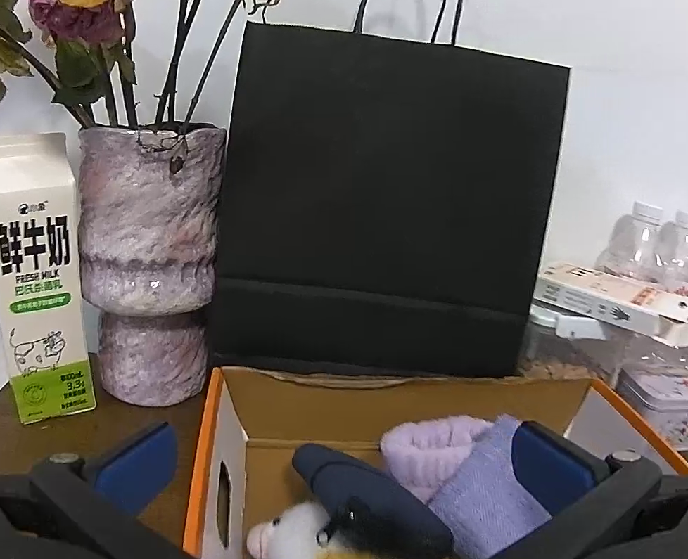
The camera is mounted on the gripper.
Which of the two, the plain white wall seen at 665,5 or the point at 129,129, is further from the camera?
plain white wall seen at 665,5
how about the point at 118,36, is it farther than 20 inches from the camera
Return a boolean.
False
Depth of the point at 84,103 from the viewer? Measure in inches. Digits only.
13.5
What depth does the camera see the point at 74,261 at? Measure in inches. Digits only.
14.5
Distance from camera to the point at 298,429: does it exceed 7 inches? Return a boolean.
True
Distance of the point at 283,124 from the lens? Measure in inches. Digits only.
14.6
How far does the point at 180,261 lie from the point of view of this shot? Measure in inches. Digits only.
15.3
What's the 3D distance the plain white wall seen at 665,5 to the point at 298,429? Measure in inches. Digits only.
22.2
